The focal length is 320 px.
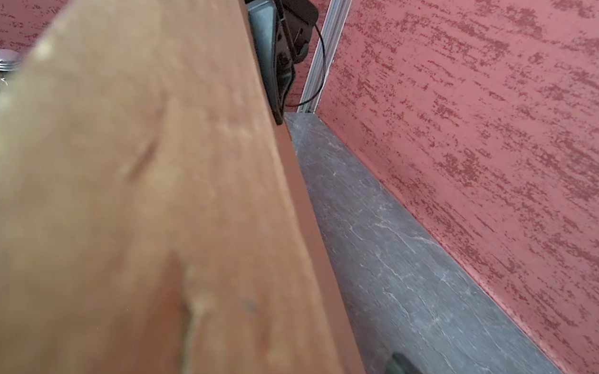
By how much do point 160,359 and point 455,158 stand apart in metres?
0.597

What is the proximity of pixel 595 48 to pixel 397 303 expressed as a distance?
0.372 m

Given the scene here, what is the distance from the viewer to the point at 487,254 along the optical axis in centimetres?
54.5

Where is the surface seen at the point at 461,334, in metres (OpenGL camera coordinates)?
(0.209, -0.181, -0.445)

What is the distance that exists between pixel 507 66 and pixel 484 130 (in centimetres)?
8.9

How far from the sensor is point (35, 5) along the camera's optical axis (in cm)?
50.7

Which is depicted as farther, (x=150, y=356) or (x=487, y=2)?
(x=487, y=2)

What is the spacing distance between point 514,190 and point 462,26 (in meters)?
0.256

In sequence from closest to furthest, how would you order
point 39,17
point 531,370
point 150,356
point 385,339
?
1. point 150,356
2. point 385,339
3. point 531,370
4. point 39,17

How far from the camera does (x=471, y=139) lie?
1.824 feet

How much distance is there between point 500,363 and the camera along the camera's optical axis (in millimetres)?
427

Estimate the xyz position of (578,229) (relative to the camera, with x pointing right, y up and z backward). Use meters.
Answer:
(0.349, -0.051, -0.450)

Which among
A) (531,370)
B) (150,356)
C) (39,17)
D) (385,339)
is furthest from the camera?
(39,17)

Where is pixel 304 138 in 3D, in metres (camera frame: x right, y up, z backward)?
(0.008, 0.102, -0.734)

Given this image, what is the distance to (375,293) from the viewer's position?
1.475 ft

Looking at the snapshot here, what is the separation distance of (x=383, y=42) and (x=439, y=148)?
0.245m

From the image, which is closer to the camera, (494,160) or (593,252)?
(593,252)

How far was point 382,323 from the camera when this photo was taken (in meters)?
0.415

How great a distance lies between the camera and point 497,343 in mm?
451

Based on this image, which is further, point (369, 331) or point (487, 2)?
point (487, 2)

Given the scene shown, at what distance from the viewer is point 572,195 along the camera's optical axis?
45.2 cm

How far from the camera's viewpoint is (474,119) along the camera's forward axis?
54.8 centimetres

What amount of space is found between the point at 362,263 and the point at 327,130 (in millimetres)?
391
